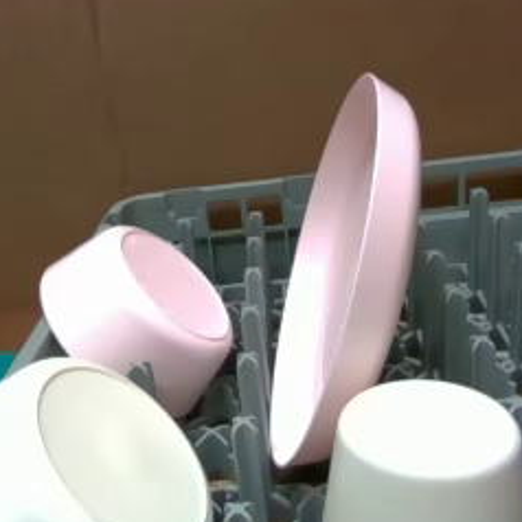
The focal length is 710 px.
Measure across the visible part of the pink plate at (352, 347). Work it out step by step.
Actual size ≈ 15.4 cm
Edges: (310, 460), (390, 87)
Apparent size = √((390 − 310)² + (460 − 87)²) = 381 px
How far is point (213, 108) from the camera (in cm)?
56.9
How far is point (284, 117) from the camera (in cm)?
56.5
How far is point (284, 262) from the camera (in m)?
0.576
